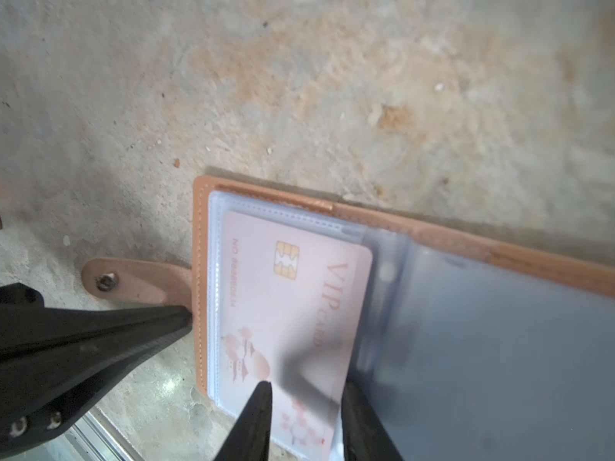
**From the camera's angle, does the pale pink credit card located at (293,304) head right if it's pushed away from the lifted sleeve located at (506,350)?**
No.

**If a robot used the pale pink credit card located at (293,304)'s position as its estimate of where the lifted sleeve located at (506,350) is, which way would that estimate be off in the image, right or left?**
Left.

